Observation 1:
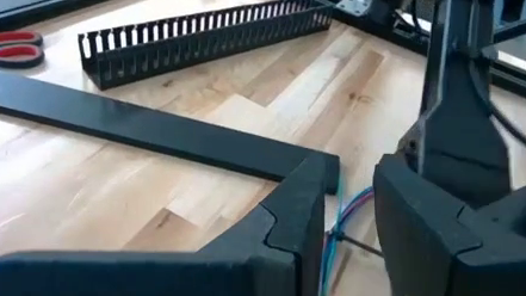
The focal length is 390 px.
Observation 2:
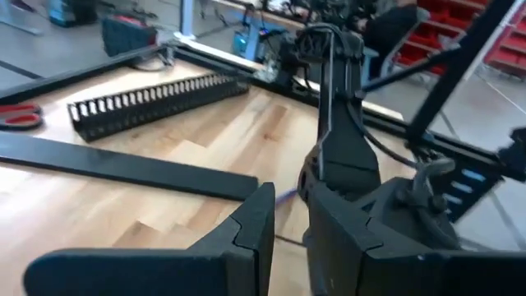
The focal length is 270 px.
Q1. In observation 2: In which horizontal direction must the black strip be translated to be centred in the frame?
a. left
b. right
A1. b

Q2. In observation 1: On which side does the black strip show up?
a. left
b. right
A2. a

